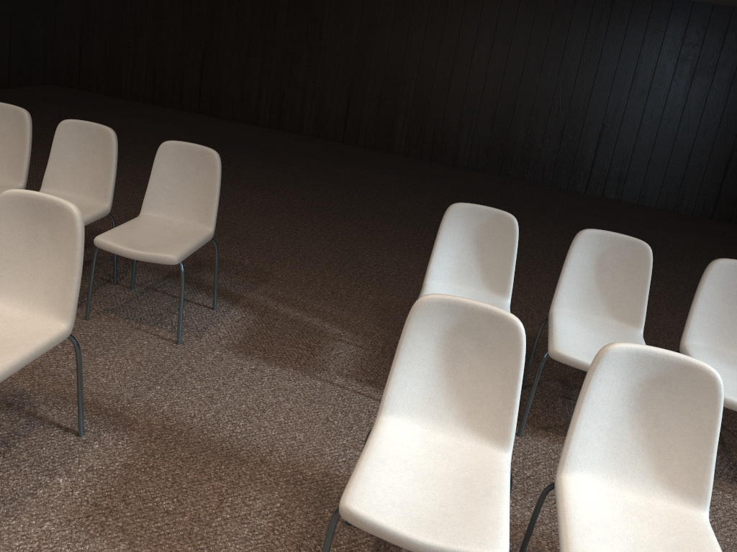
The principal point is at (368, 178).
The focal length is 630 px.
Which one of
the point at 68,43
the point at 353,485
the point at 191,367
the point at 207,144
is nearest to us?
the point at 353,485

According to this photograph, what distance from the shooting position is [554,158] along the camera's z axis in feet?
26.0

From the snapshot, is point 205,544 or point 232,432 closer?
point 205,544

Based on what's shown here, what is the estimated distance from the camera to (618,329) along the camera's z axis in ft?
9.83

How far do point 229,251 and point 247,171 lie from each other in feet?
7.05

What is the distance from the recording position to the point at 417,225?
559 centimetres

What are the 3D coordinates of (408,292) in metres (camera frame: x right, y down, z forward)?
(0.26, 0.75, 4.16)

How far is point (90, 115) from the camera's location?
7.74m

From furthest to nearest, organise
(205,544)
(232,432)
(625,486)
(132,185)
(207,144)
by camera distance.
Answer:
1. (207,144)
2. (132,185)
3. (232,432)
4. (205,544)
5. (625,486)

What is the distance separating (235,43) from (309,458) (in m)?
6.95

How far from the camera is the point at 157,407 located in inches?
104

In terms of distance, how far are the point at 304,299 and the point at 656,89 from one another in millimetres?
5599

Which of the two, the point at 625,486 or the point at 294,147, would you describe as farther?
the point at 294,147

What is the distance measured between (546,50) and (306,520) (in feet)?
21.7

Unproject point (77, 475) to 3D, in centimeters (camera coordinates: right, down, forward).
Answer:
(-102, 104, 221)

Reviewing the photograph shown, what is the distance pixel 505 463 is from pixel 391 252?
2.94 m

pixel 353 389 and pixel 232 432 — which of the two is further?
pixel 353 389

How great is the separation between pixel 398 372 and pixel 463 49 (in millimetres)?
6393

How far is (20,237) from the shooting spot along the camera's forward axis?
2344 mm

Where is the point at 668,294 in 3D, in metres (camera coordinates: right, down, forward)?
(2.34, 0.90, 4.91)

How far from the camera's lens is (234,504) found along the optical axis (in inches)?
86.6

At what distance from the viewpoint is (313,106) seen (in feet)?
27.9

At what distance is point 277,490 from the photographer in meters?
2.29
